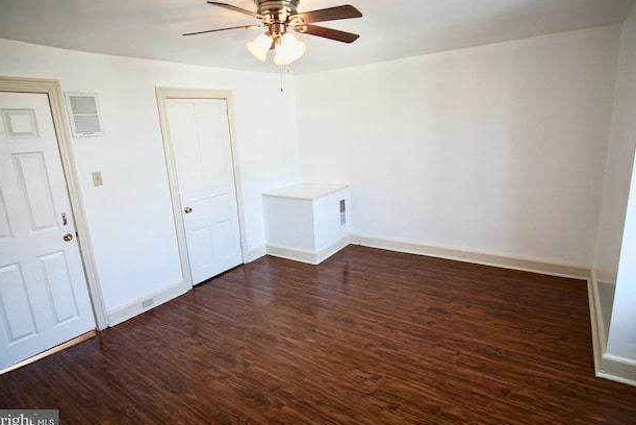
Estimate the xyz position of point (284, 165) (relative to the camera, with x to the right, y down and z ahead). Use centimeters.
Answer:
(-49, -69, 507)

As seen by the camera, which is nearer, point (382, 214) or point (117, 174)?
point (117, 174)

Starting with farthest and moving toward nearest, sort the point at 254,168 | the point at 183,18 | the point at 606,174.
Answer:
the point at 254,168
the point at 606,174
the point at 183,18

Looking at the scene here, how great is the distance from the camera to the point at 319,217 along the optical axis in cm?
442

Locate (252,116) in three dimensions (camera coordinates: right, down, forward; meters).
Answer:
(-0.85, -1.25, 4.47)

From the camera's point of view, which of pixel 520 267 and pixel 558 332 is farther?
pixel 520 267

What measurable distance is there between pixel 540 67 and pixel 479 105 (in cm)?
63

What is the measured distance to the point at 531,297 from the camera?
3313 mm

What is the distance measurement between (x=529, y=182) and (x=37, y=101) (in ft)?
15.0

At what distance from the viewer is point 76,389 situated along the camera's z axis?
248cm

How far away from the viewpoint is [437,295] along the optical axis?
3.47 meters

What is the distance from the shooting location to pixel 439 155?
4154mm

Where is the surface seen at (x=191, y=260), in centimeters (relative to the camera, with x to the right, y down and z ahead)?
(-144, 55, 392)

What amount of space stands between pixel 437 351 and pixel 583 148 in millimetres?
2466

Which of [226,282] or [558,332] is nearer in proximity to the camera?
[558,332]

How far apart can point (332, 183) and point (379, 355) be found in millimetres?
2898

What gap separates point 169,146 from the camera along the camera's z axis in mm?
3565

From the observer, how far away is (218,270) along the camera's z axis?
13.9 feet

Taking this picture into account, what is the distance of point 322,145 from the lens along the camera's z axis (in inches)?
198

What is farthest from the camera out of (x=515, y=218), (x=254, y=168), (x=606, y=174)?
(x=254, y=168)

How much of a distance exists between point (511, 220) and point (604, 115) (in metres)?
1.29

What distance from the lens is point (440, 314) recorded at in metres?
3.14

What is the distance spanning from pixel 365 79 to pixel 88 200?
11.1 ft
